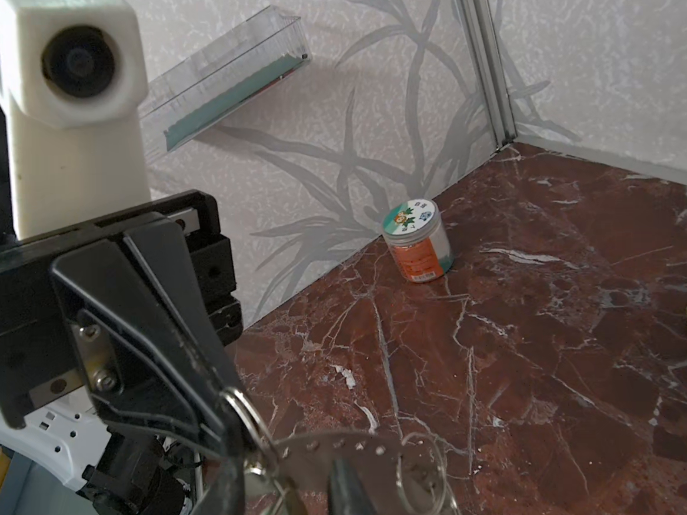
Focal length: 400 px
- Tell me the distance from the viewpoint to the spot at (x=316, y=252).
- 31.7 in.
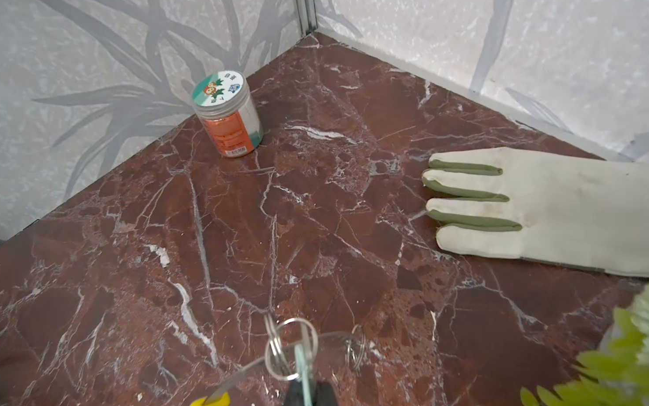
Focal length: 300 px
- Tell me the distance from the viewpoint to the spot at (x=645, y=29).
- 13.2 in.
